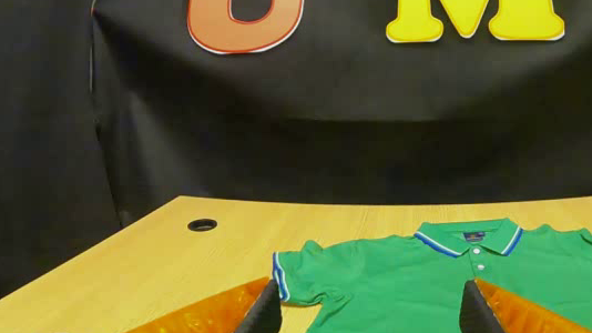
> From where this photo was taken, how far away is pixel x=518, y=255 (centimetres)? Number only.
38.0
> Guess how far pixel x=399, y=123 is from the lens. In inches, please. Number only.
23.2
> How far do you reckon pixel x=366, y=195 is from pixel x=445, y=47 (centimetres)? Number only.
34.1
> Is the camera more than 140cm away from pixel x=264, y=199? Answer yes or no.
no
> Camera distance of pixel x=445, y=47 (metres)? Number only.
0.523
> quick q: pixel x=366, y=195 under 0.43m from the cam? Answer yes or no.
no
